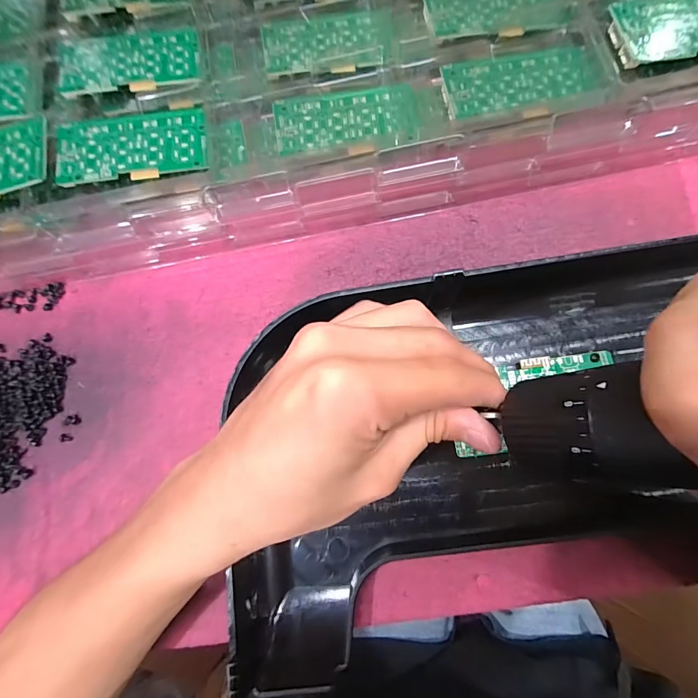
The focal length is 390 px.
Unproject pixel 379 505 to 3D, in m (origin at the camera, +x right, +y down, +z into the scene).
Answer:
(0.017, 0.087, 0.219)

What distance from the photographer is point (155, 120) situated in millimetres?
255

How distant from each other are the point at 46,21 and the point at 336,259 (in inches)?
11.07

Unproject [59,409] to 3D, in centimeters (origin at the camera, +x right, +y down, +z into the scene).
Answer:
(-18.5, 3.8, 25.1)

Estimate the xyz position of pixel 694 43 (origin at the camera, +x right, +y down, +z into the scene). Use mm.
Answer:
(202, -179, 230)

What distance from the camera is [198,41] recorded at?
0.886ft

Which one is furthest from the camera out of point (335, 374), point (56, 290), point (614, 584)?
point (56, 290)

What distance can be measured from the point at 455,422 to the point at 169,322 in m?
0.198

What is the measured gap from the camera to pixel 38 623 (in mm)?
169

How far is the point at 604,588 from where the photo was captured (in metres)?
0.206

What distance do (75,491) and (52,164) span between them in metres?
0.200

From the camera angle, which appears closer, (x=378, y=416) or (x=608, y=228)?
(x=378, y=416)

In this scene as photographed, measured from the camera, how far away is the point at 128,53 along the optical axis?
26.7 cm

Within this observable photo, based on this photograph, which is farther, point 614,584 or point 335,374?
point 614,584

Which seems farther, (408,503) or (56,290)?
(56,290)

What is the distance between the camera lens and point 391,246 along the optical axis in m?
0.261

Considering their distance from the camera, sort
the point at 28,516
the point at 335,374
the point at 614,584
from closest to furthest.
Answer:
the point at 335,374 → the point at 614,584 → the point at 28,516

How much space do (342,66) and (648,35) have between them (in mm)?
185

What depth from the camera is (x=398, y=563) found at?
0.217 m

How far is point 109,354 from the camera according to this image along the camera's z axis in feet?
0.843

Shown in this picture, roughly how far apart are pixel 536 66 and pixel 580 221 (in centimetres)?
10.6

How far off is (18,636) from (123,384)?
131mm

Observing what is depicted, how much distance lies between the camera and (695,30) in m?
0.232
